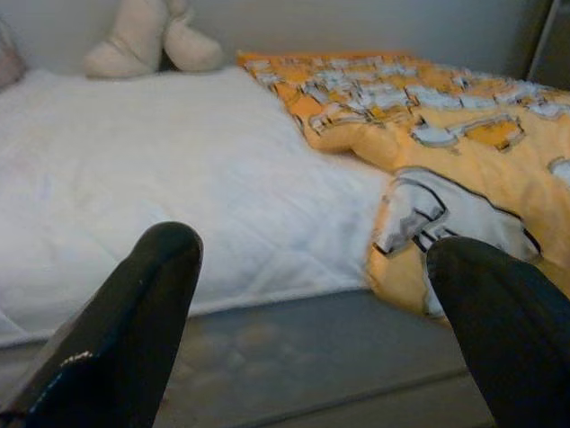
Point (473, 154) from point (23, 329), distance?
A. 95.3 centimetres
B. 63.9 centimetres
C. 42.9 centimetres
B. 63.9 centimetres
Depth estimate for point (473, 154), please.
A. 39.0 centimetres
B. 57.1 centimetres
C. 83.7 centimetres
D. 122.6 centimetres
B. 57.1 centimetres
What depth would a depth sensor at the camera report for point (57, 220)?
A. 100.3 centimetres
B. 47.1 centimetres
B. 47.1 centimetres
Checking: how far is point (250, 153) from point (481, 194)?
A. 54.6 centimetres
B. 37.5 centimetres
B. 37.5 centimetres
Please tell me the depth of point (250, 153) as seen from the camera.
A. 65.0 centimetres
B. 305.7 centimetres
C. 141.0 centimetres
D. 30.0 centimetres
A. 65.0 centimetres
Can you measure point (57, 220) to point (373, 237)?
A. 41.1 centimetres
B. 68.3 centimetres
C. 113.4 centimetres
A. 41.1 centimetres
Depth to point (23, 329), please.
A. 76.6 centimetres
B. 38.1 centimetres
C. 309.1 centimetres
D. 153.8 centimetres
B. 38.1 centimetres
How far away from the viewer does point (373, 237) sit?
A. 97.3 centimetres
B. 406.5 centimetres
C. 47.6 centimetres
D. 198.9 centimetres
C. 47.6 centimetres
